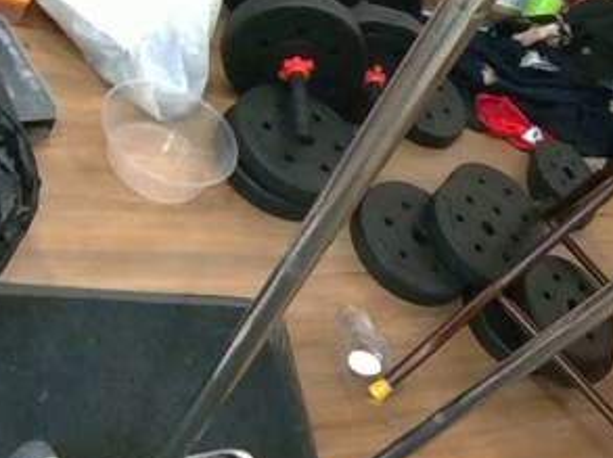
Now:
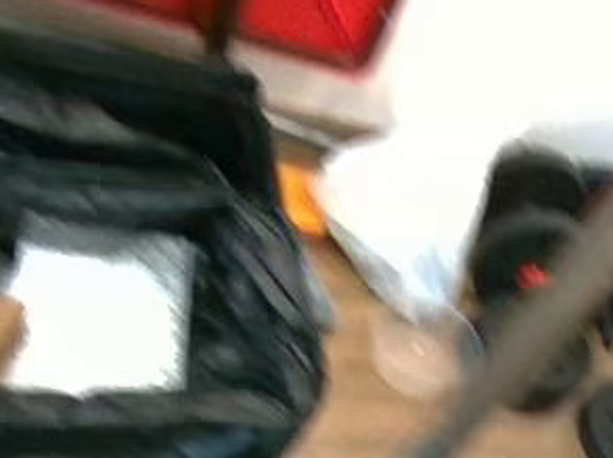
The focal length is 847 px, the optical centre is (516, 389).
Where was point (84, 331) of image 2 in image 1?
out of view
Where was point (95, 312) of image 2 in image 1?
out of view
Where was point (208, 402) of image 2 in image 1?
out of view
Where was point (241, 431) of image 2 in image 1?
out of view
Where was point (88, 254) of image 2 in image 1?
out of view
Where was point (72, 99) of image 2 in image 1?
out of view
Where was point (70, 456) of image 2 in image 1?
out of view
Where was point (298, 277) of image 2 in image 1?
out of view
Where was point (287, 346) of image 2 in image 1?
out of view
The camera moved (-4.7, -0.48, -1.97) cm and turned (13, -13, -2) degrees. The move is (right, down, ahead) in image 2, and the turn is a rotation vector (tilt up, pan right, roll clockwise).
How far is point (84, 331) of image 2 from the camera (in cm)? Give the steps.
Match in image 1: out of view, so can't triangulate
Depth ~ 82.9 cm
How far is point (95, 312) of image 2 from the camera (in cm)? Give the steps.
Match in image 1: out of view, so can't triangulate
Depth ~ 84.3 cm
